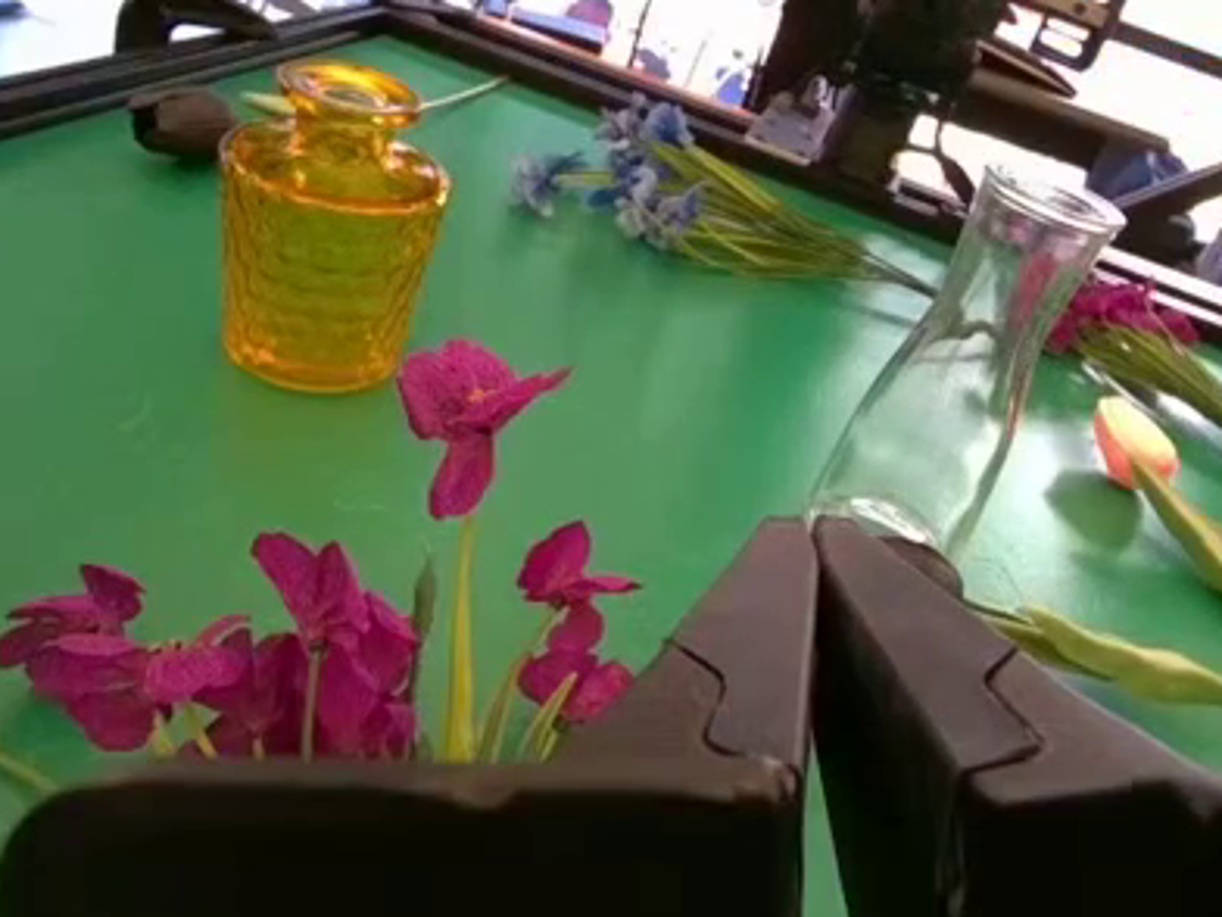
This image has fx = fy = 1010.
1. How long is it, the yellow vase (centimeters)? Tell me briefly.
That's around 11.1 cm.
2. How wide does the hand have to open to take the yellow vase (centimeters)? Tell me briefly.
Around 6.8 cm, I'd say.
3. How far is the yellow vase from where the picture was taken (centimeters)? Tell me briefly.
Depth: 32.3 cm.
